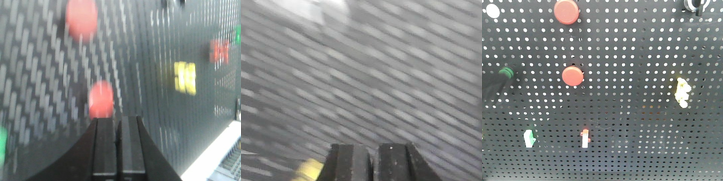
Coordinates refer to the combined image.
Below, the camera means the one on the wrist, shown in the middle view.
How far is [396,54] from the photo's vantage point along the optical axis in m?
0.252

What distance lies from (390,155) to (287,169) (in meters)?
0.230

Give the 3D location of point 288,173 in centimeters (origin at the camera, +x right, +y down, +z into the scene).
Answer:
(-6.9, 7.7, 31.6)

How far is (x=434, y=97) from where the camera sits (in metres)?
0.253

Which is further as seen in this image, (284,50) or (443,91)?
(284,50)

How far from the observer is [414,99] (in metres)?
0.258

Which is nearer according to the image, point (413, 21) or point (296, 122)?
point (413, 21)

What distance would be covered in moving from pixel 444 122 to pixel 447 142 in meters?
0.017

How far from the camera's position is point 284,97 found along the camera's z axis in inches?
11.54

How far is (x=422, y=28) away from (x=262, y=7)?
0.129m

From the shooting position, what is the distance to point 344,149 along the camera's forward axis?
10.6cm

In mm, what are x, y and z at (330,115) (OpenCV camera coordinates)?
(-27, 22, 285)

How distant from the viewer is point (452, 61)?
24.1 centimetres

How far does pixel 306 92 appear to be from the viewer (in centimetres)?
28.5

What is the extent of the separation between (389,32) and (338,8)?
4.5 cm

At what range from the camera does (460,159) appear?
263 mm

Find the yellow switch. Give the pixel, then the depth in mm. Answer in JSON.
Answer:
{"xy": [306, 180], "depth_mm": 311}

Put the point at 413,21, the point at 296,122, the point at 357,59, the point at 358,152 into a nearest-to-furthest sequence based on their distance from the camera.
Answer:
the point at 358,152 → the point at 413,21 → the point at 357,59 → the point at 296,122
